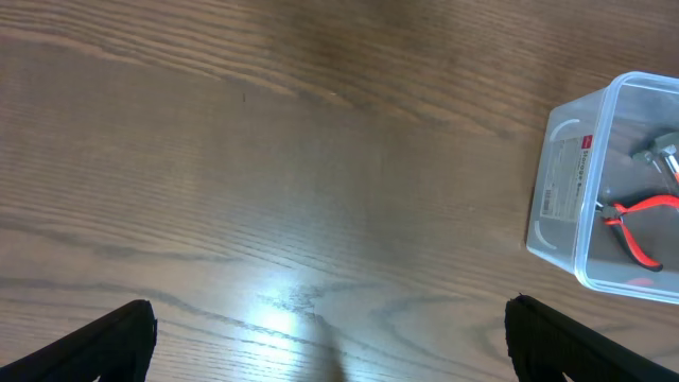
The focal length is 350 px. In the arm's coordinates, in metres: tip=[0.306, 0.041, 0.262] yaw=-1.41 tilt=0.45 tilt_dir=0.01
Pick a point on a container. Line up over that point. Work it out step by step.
Container: at (607, 125)
Spot straight below the gripper: (322, 222)
Offset right in the image ≈ 0.239 m
Offset up in the image ≈ 0.091 m
Image right, in the arm's axes = (cos(yaw), sin(yaw)) = (cos(-1.41), sin(-1.41)) = (0.160, -0.987)
Image up, in the arm's axes = (-sin(yaw), cos(yaw)) = (0.987, 0.160)
Move = offset right × image right + offset up × image up = 0.239 × (0.160, -0.987) + 0.091 × (0.987, 0.160) = (0.128, -0.221) m
Goal = tip + move = (0.306, 0.041) + (0.128, -0.221) = (0.434, -0.180) m
Length of the move = √(0.128² + (-0.221)²) = 0.255 m
Lined up to begin with (within 0.02 m)? 0.255 ≥ 0.02, so no
